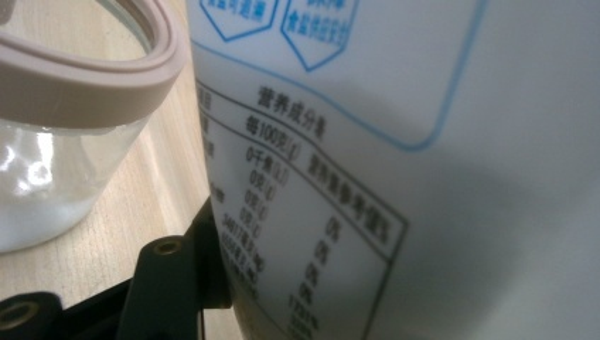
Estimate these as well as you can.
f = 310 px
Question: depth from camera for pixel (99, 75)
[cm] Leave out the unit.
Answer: 6.9

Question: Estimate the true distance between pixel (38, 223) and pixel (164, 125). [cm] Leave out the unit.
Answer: 10.3

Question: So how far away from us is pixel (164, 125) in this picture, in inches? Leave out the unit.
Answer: 7.9

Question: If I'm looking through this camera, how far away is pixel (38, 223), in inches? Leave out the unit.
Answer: 4.3

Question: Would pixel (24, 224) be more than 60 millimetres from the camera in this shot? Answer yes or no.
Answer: Yes.

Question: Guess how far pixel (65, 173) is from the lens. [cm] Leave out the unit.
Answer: 9.7

